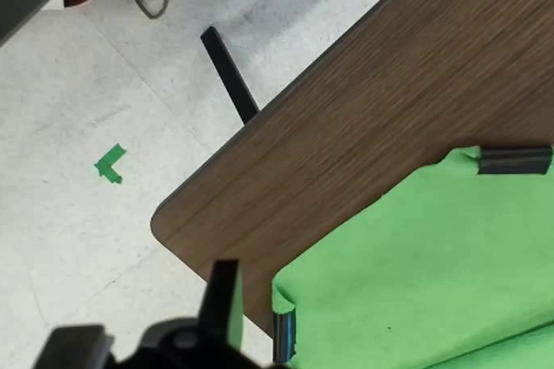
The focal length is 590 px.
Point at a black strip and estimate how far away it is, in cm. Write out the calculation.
Location: (502, 161)
Opposite edges: (479, 160), (551, 160)
Size in pixels = 551 - 479 = 72 px
Actual size: about 5.2 cm
Distance = focal length * actual size / size in pixels = 590 * 5.2 / 72 = 42.6 cm
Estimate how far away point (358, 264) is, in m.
0.474
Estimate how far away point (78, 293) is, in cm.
133.4
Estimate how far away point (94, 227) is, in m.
1.262
